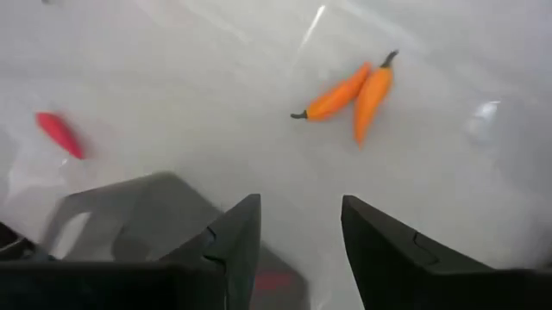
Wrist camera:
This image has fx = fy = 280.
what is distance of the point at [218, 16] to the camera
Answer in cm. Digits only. 20.7
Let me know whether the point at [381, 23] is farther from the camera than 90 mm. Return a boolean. true
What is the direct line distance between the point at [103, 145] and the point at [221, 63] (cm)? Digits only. 14.1
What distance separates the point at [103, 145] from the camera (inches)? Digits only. 10.2
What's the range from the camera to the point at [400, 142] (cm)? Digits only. 20.0
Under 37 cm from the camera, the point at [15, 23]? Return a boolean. true
